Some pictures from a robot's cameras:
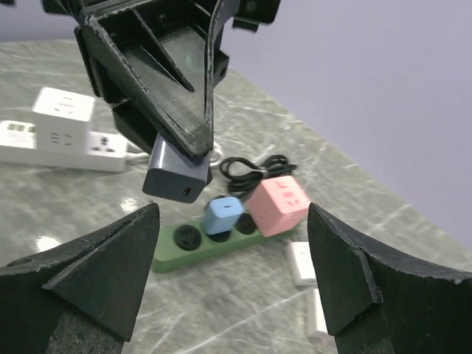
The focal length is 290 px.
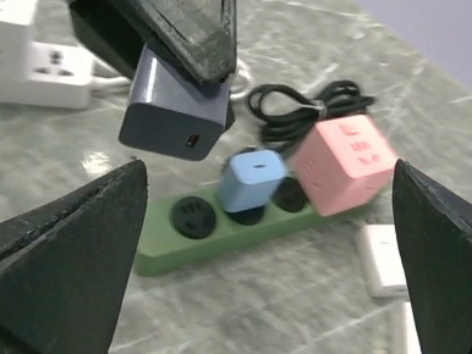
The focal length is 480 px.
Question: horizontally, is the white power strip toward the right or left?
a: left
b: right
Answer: a

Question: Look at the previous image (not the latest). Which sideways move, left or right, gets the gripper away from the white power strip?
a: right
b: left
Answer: a

